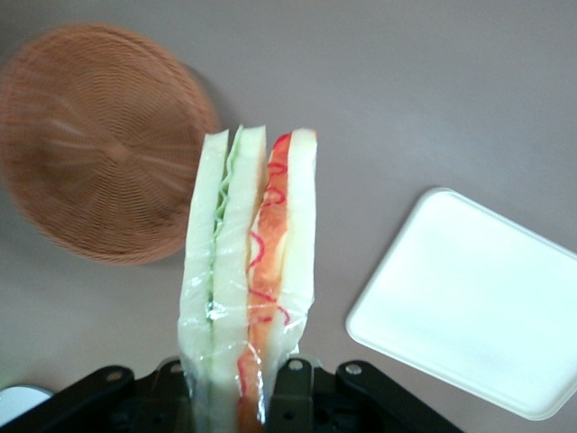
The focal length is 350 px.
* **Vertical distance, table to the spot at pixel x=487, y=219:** 0 cm
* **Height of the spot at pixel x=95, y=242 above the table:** 4 cm
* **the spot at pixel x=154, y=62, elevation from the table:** 5 cm
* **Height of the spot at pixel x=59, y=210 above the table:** 3 cm
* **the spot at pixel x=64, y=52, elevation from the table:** 4 cm
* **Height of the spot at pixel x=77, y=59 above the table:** 3 cm
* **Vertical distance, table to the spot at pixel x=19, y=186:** 5 cm
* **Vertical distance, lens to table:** 48 cm
